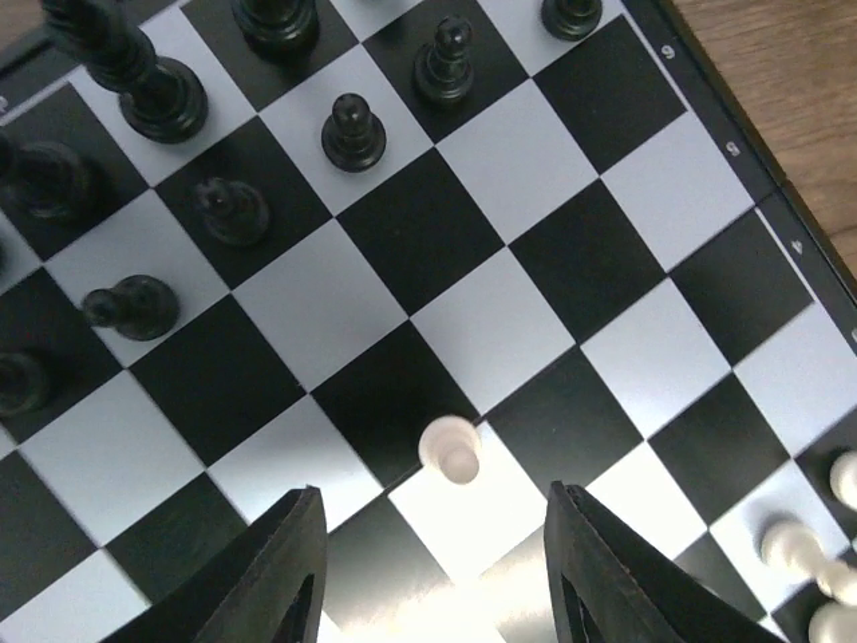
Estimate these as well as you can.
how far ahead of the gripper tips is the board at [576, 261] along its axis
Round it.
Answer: Looks like 6 centimetres.
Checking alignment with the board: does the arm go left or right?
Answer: My answer: right.
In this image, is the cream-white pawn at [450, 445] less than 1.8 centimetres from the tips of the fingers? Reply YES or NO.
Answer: NO
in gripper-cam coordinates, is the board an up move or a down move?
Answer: Direction: up.
